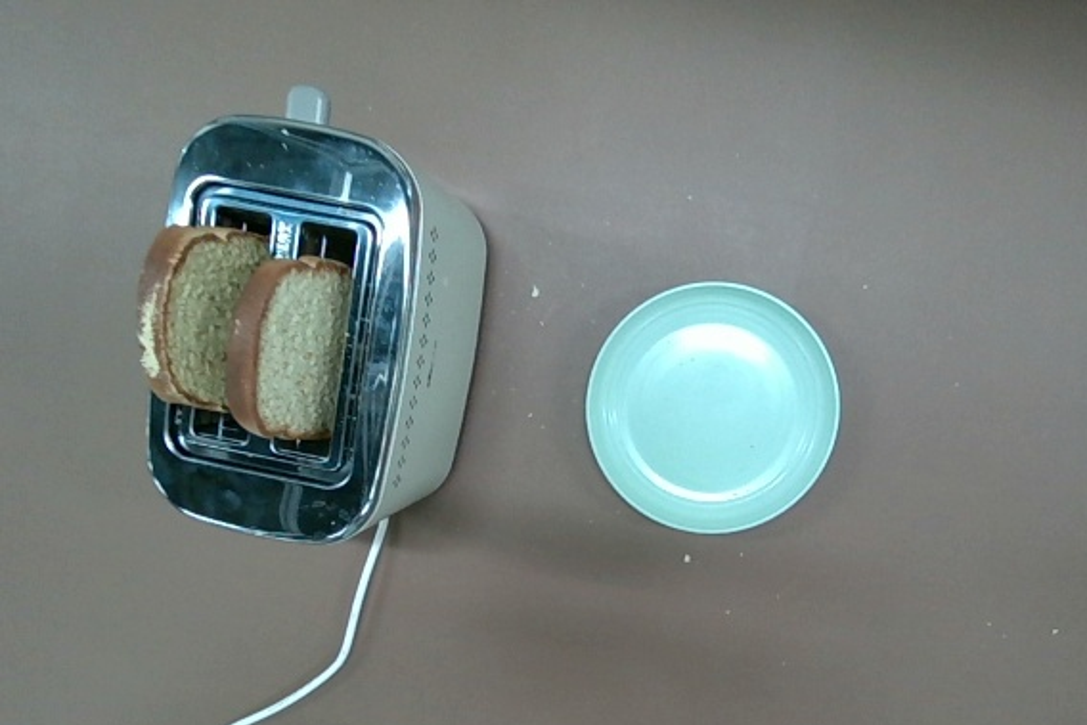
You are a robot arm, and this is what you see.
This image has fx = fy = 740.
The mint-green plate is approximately 0.20 m in width.
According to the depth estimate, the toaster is 0.42 m from the camera.
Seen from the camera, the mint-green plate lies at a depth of 0.60 m.
